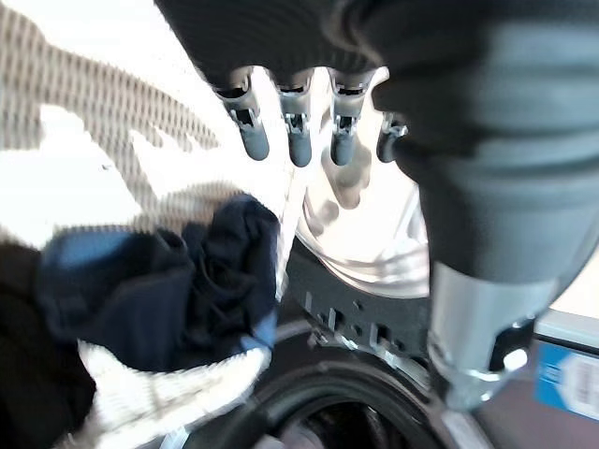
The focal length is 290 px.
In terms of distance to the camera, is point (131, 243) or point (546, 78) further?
point (131, 243)

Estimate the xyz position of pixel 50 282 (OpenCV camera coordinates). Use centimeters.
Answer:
(-17.5, 2.8, 20.2)

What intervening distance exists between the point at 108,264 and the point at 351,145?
0.20 metres

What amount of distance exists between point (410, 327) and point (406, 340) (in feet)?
0.06

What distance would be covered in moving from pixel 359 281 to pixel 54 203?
310mm

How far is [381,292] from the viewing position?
36.1 cm

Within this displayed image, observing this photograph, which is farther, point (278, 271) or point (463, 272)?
point (278, 271)

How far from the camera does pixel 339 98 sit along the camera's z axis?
0.14 meters

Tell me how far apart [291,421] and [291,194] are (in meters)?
0.36

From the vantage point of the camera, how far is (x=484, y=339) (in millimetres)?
73

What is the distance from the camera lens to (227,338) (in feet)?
0.86

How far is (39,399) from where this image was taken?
0.658 ft

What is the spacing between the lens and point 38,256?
209 mm

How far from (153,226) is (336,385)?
12.66 inches

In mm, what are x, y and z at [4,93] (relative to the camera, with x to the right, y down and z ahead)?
(-189, -94, 182)

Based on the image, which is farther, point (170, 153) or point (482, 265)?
point (170, 153)

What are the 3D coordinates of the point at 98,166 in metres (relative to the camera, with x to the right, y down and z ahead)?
(-0.158, -0.058, 0.227)

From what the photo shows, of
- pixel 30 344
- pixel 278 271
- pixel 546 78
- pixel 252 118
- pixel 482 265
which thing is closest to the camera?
pixel 546 78

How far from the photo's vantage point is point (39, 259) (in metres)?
0.21

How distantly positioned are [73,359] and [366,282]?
0.967 feet

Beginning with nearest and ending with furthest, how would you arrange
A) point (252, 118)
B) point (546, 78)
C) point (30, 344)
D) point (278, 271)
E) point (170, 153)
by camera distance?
point (546, 78) < point (252, 118) < point (30, 344) < point (170, 153) < point (278, 271)

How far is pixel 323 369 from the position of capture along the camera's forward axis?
436mm

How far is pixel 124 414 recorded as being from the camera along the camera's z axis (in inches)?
10.52
